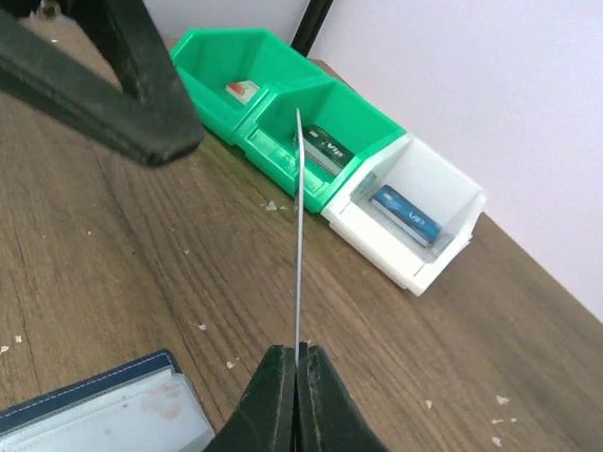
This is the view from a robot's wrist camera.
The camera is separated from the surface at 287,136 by 51.0 centimetres.
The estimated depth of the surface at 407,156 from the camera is 51.1 centimetres.
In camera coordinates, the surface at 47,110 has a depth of 8.0 centimetres.
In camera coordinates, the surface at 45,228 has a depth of 28.6 centimetres.
